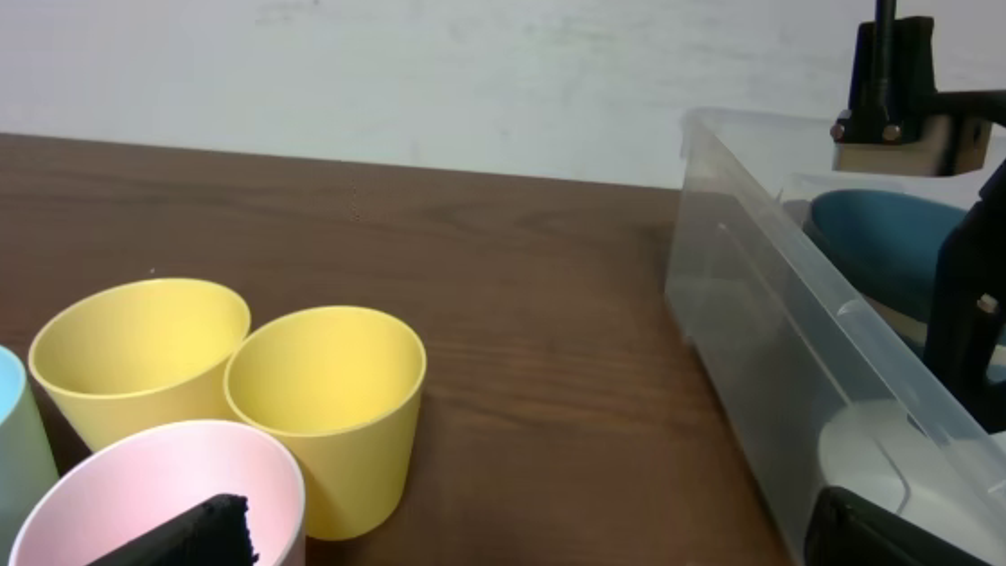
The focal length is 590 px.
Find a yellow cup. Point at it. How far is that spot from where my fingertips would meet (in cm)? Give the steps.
Where the fingertips would meet: pixel (512, 522), depth ≈ 9.5 cm
Yellow cup: pixel (327, 369), depth ≈ 27.4 cm
Forward = object depth − fingertip depth = 27.4 − 9.5 = 17.9 cm
Right of the fingertips ≈ -8.9 cm
Down from the fingertips ≈ -0.9 cm
Total distance = √(forward² + right² + down²) = √(17.9² + (-8.9)² + (-0.9)²) = 20.0 cm
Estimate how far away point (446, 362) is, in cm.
36.8
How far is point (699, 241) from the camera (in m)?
0.372
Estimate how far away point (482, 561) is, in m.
0.263
